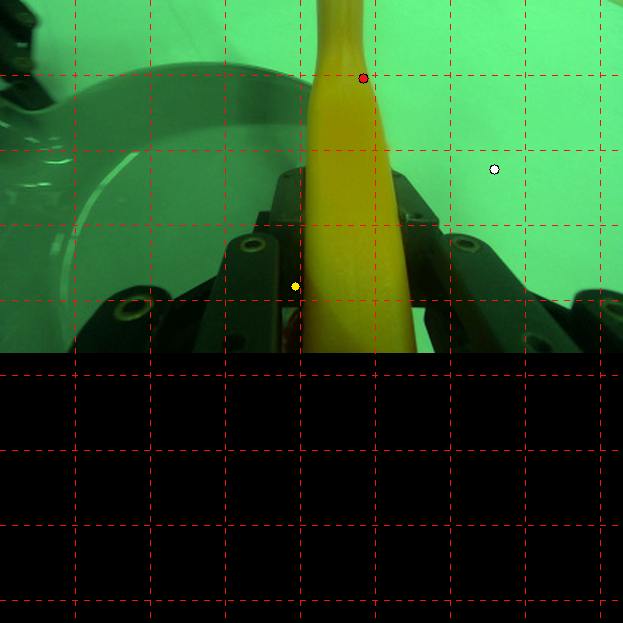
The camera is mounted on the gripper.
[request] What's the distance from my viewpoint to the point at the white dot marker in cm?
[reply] 16.9 cm.
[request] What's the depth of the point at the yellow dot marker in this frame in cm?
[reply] 7.9 cm.
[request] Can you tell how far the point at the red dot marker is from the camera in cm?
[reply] 10.5 cm.
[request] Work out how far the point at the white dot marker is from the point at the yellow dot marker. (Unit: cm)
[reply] 13.9 cm.
